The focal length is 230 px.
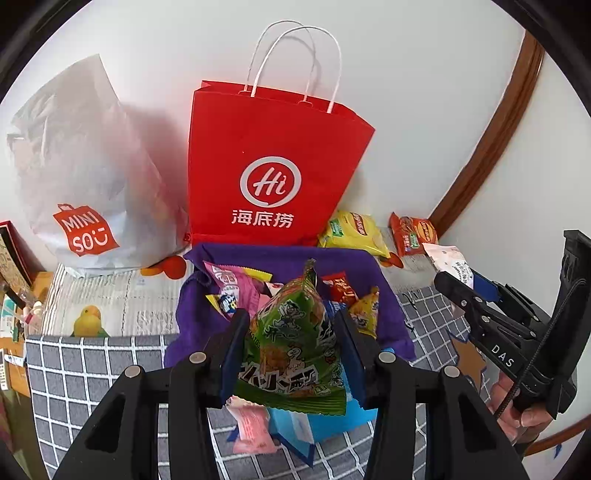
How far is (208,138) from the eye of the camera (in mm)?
226

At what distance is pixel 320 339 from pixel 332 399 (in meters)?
0.035

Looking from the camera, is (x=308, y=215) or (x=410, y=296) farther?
(x=410, y=296)

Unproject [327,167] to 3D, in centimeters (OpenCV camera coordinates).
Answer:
(4.9, -12.3, 29.2)

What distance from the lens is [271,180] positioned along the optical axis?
11.63 inches

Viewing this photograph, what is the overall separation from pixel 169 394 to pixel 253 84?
1.185 ft

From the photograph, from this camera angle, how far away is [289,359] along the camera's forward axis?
97 mm

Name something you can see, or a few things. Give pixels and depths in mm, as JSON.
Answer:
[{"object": "purple cloth", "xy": [192, 310], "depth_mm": 270}, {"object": "green snack bag", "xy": [296, 343], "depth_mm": 96}]

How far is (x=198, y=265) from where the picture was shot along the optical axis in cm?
31.7

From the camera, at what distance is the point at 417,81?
0.283 meters

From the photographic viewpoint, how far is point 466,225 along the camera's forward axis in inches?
21.33

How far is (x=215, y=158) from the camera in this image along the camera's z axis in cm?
25.0

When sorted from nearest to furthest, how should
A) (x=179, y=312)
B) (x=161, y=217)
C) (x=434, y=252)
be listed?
1. (x=434, y=252)
2. (x=179, y=312)
3. (x=161, y=217)

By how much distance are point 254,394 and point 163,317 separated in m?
0.251

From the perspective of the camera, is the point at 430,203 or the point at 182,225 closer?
the point at 182,225

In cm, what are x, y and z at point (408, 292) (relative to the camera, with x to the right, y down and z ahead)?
(25.1, 7.8, 44.1)

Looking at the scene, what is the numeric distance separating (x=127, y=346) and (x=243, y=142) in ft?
0.987

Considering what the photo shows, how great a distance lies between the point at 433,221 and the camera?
2.067ft
